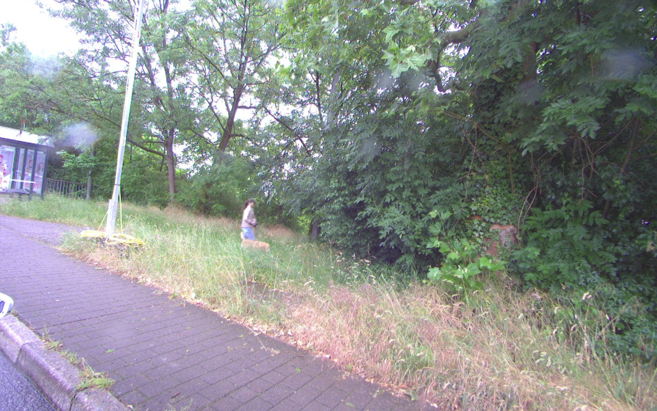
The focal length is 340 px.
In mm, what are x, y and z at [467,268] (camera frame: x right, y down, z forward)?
(1677, 626, 4100)

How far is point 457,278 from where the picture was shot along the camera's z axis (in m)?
3.64

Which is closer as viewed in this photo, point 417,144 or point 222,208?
point 417,144

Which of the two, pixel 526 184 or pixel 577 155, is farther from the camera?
pixel 526 184

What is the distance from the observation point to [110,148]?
50.4 feet

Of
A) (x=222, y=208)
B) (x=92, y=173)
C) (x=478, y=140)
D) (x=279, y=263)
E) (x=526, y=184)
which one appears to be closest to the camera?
(x=526, y=184)

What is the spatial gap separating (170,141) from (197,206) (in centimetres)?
301

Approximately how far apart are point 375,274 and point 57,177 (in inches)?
844

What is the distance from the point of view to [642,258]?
11.4 ft

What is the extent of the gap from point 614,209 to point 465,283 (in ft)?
6.24

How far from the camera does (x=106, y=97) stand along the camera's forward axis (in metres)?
14.2

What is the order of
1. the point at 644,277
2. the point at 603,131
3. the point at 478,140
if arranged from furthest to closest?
the point at 478,140
the point at 644,277
the point at 603,131

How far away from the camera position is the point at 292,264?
22.5 ft

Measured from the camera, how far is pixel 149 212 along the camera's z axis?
44.9 feet

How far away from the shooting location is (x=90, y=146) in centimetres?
1781

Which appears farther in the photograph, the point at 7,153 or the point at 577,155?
the point at 7,153

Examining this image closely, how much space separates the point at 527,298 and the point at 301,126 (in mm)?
3681

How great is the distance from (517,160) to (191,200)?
14630 millimetres

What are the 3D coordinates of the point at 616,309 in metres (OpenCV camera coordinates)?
(2.77, 0.88, 3.26)

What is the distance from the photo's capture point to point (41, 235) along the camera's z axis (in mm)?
7899

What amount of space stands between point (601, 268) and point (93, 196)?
2204cm

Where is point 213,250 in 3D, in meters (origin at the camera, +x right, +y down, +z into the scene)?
(-2.51, 0.73, 7.30)

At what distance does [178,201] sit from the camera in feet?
46.7
